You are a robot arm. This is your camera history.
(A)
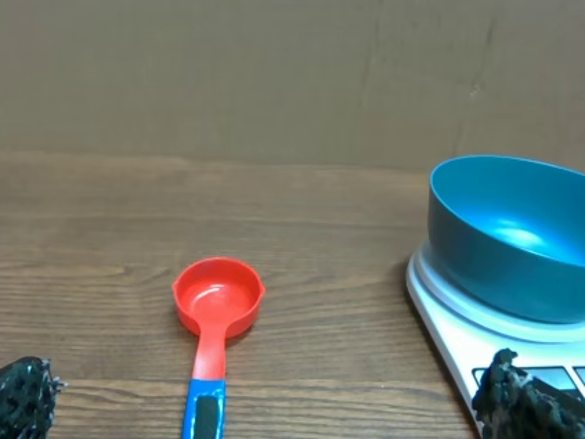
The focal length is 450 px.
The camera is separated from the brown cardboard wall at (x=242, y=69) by 556 millimetres.
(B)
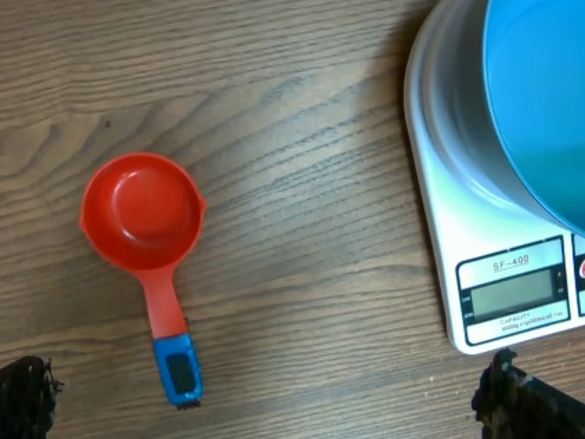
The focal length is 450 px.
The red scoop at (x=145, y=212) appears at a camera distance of 259 millimetres.
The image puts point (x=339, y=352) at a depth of 283 millimetres.
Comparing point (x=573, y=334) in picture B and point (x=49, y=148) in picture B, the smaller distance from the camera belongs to point (x=49, y=148) in picture B.
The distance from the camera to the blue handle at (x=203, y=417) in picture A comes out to 253 millimetres.
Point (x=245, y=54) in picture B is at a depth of 267 millimetres.
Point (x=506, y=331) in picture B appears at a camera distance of 278 millimetres.
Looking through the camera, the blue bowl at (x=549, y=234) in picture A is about 404 millimetres away.
